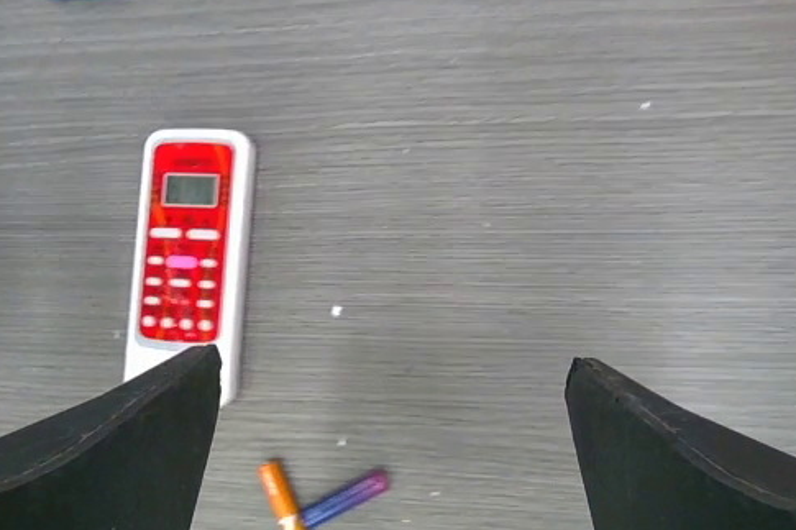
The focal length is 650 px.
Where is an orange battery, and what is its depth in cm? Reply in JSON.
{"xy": [271, 473], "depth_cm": 29.8}
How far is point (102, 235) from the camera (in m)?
0.327
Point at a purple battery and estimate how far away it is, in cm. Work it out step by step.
Location: (373, 483)
Edges: (304, 520), (388, 477)
Apparent size = sqrt((388 - 304)^2 + (520 - 477)^2) = 94 px
True size: about 4.4 cm
Depth = focal length * true size / apparent size = 650 * 4.4 / 94 = 30.4 cm
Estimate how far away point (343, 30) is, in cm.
31.7
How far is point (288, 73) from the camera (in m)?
0.320
